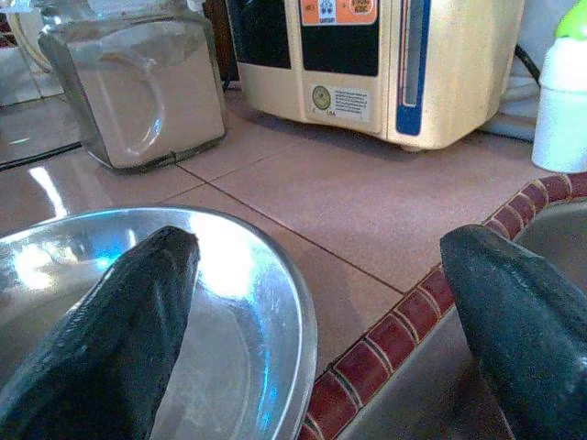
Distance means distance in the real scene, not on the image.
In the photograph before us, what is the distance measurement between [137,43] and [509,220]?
0.272 metres

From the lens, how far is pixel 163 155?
0.304 m

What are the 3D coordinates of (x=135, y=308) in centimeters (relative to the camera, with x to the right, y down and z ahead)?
(-2.7, 1.7, 6.4)

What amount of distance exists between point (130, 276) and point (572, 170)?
276 millimetres

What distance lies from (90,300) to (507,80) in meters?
0.355

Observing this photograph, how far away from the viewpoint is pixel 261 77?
33.7 cm

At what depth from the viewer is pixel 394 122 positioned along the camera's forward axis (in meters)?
0.253

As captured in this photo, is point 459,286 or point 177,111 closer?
point 459,286

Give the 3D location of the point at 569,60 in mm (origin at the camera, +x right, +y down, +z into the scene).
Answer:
(161, -89, 213)

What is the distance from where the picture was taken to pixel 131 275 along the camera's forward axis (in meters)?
0.070

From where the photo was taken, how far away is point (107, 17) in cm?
24.8

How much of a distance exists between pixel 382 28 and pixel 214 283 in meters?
0.185

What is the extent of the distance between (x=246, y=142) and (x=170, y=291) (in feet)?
0.927

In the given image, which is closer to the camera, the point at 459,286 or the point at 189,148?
the point at 459,286

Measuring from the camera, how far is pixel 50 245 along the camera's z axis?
0.183 meters

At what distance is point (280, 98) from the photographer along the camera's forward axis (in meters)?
0.328

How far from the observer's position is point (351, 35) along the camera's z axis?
0.247 meters

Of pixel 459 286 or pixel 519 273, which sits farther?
pixel 459 286

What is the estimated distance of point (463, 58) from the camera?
22.4cm

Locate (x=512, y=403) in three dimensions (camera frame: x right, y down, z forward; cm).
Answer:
(4.4, 3.8, 7.2)

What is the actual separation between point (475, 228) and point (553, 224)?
0.622 ft

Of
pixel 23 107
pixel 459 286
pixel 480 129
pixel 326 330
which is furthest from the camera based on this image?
pixel 23 107

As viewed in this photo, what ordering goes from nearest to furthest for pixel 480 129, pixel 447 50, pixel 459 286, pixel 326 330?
pixel 459 286
pixel 326 330
pixel 447 50
pixel 480 129
